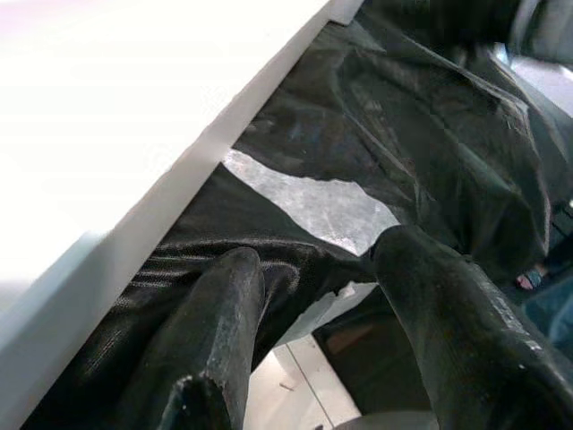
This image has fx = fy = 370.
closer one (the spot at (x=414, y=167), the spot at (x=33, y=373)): The spot at (x=33, y=373).
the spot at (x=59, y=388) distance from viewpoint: 3.0 inches.
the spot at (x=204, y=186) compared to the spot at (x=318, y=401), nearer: The spot at (x=204, y=186).
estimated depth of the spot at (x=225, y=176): 5.1 inches.
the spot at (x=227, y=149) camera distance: 5.2 inches.
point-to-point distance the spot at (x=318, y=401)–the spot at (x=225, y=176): 33.7 inches.
